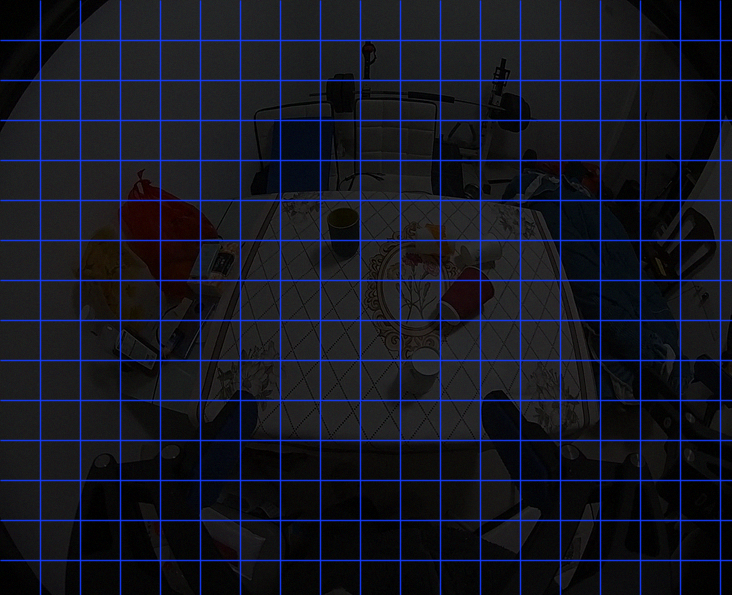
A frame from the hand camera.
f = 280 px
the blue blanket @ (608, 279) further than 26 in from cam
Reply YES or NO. YES
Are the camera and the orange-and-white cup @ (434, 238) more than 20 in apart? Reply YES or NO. YES
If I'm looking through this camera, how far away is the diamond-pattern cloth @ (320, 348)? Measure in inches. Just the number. 22.3
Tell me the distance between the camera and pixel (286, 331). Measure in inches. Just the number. 23.0
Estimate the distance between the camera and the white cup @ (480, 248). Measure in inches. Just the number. 24.7
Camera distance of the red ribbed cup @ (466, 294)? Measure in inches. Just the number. 21.4
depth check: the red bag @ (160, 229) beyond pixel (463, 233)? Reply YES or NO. NO
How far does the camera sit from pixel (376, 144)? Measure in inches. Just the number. 49.6
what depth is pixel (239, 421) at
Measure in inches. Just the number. 3.9
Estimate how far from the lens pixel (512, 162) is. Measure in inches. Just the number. 89.4
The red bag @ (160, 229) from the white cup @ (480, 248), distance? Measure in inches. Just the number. 31.0
